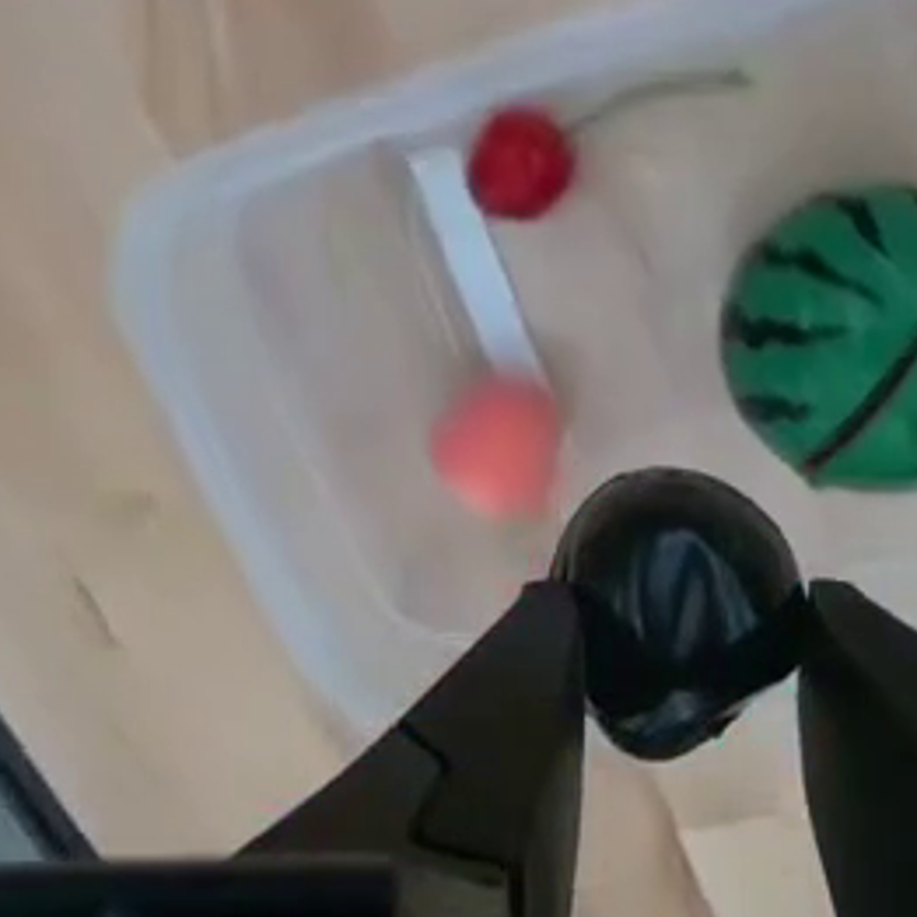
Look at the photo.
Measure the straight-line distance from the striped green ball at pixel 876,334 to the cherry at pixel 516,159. 8.6 centimeters.
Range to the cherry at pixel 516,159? 24.1 centimeters.
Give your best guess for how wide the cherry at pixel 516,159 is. 2.4 centimeters.
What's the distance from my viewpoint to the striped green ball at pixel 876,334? 20.5 centimeters.
